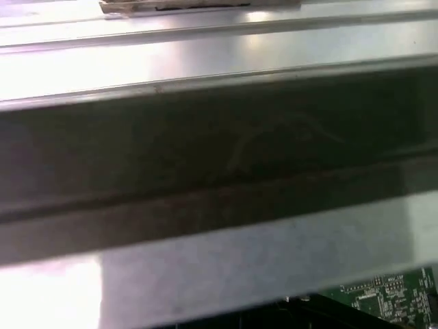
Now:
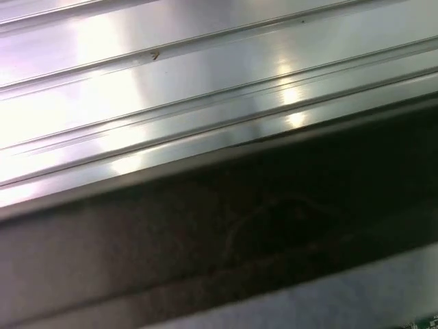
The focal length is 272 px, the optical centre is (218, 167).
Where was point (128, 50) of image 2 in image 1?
[133, 81]
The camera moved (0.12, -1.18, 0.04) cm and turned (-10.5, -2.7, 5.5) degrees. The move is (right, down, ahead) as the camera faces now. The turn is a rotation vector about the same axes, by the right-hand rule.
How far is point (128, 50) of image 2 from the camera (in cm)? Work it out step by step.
Same point in image 1: (133, 81)
Lens distortion: small
With the camera's turn undone = (133, 81) rotated by (10.5, 2.7, -5.5) degrees = (130, 33)
Disparity in y = 33 − 50 = -17 px
Pixels from centre = 33 − 167 = -134 px
Depth = (focal length × move down − pixels from centre × move ahead) / disparity = (272 × (-1.18) − (-134) × 0.04) / (-17) = (-320.96 − (-5.36)) / (-17) = -315.6 / (-17) = 18.6 cm
